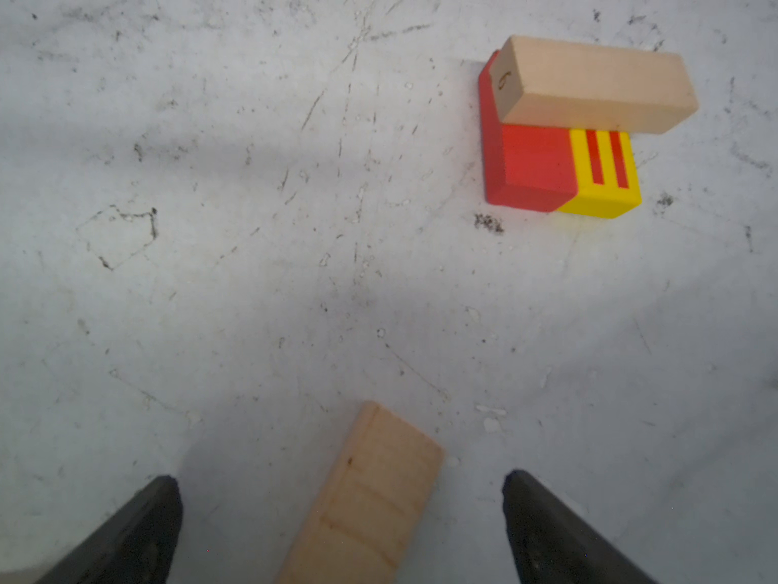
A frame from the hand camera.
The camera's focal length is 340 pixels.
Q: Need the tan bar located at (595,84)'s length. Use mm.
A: It comes to about 77 mm.
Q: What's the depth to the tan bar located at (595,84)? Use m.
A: The depth is 0.123 m.
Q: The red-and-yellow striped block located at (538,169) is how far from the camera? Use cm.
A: The depth is 13.0 cm.
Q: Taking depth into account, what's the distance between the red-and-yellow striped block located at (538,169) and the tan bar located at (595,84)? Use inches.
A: Approximately 1.3 in.
